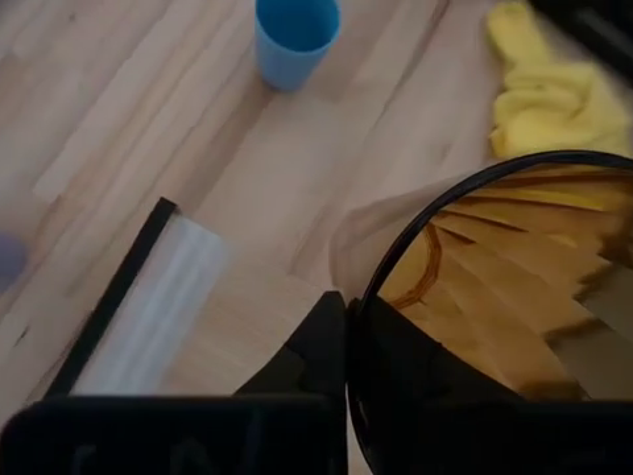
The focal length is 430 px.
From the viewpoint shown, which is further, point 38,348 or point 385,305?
point 38,348

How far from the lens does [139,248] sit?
0.835 ft

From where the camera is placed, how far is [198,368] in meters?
0.283

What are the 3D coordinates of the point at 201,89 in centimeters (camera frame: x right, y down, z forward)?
(-12.3, -15.8, 45.2)

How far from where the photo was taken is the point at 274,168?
1.517 ft

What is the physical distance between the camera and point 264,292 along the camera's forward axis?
30.0 centimetres

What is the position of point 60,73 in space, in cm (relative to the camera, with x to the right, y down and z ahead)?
(-25.6, -16.4, 42.0)

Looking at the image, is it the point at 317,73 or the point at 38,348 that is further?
the point at 317,73

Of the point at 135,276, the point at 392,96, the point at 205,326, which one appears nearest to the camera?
the point at 135,276

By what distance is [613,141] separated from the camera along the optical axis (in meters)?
0.530

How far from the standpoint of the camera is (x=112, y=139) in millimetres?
425

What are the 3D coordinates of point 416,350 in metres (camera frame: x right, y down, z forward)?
(0.017, 0.019, 0.073)

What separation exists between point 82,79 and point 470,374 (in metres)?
0.478

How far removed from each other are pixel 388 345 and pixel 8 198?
1.467 feet

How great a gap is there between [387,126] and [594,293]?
0.394m

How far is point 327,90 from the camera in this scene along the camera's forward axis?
48.7cm

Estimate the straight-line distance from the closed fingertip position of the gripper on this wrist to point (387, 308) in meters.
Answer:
0.019

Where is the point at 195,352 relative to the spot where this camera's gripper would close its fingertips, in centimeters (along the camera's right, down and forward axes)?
(-9.0, 5.7, 17.5)

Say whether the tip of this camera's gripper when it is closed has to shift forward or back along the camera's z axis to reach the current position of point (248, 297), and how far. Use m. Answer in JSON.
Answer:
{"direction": "forward", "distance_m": 0.187}

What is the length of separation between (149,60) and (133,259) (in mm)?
282

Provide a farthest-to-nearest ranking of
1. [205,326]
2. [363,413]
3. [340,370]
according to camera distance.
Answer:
[205,326] > [363,413] > [340,370]

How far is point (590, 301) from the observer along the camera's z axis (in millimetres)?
135

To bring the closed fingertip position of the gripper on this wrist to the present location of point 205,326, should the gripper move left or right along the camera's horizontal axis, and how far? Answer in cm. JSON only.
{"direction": "left", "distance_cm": 8.4}

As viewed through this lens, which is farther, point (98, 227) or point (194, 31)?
point (194, 31)

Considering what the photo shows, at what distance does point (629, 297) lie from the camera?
127mm

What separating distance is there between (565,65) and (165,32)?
1.482ft

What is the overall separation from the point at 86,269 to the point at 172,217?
7.46 inches
